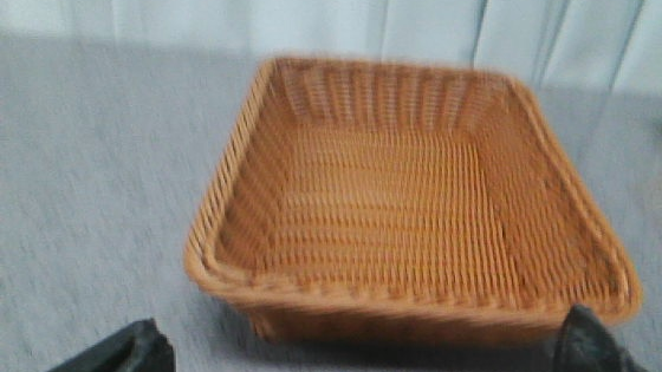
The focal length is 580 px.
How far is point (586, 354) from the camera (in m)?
0.095
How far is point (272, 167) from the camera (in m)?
0.436
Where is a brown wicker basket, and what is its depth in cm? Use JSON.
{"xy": [403, 203], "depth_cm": 45.0}
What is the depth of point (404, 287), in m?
0.373
